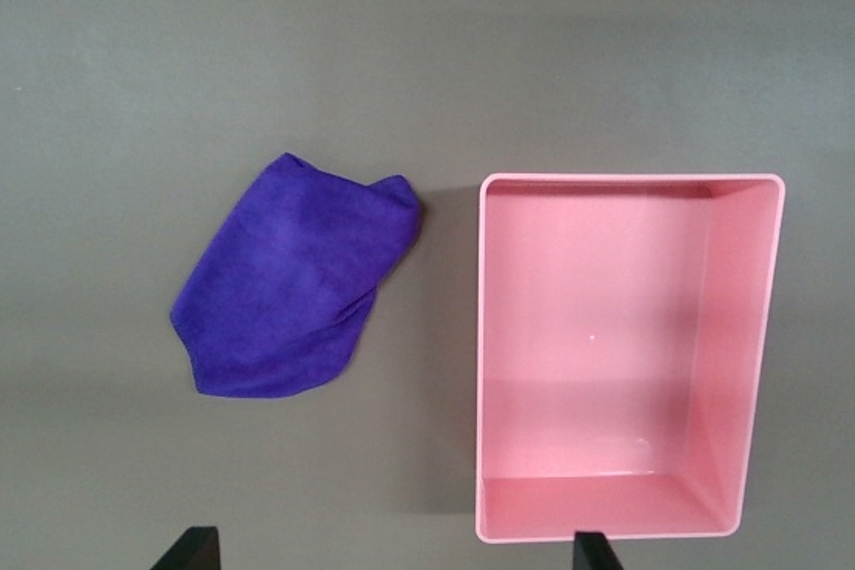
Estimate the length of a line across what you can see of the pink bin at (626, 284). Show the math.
True size ≈ 24.8 cm
Opposite edges: (479, 357), (759, 359)
Size in pixels = √((759 − 479)² + (359 − 357)²) = 280 px
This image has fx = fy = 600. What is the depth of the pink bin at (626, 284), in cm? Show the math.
Depth = focal length × true size ÷ size in pixels = 600 × 24.8 ÷ 280 = 53.1 cm
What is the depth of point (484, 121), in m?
0.54
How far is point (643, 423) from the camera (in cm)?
61.6
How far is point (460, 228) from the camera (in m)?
0.56
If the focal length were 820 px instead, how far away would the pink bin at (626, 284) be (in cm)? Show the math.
Depth = focal length × true size ÷ size in pixels = 820 × 24.8 ÷ 280 = 72.6 cm
